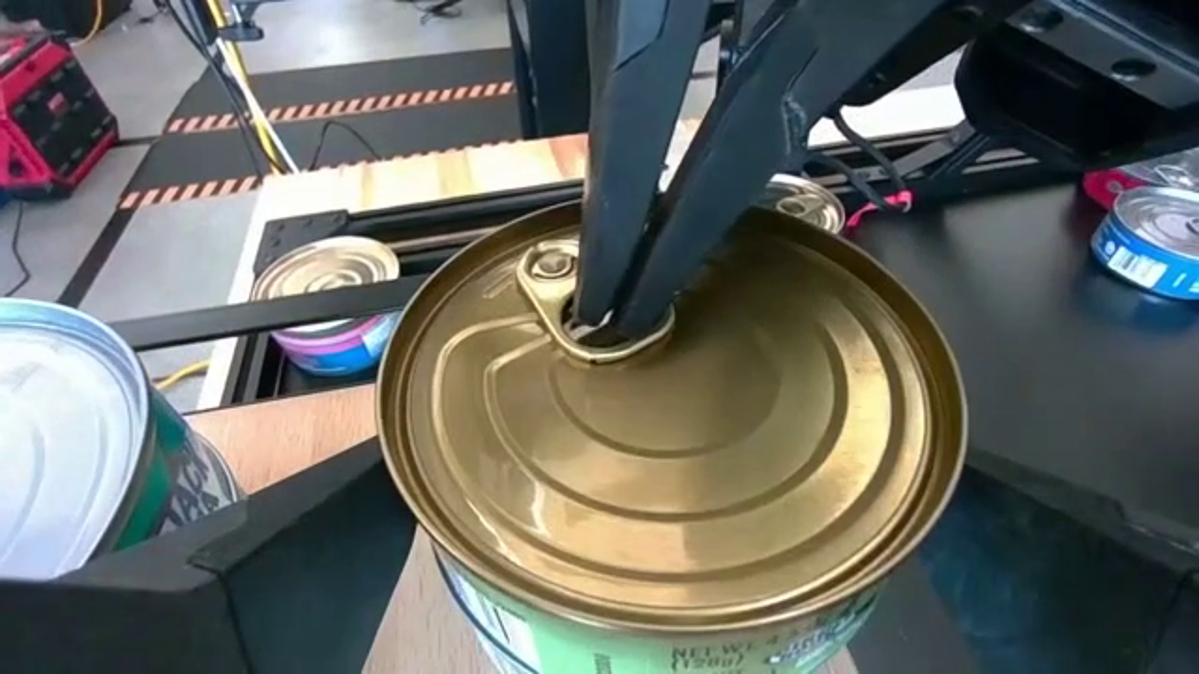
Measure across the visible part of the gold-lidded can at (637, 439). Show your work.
Actual size: about 8.6 cm
Edge pixels: (381, 439), (965, 439)
Size in pixels = 965 - 381 = 584 px
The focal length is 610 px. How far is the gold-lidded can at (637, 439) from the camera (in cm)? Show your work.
Depth = focal length * actual size / size in pixels = 610 * 8.6 / 584 = 9.0 cm
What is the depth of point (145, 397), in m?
0.094
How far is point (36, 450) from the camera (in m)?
0.087
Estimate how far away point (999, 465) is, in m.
0.086
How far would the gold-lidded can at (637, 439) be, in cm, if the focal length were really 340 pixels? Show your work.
Depth = focal length * actual size / size in pixels = 340 * 8.6 / 584 = 5.0 cm
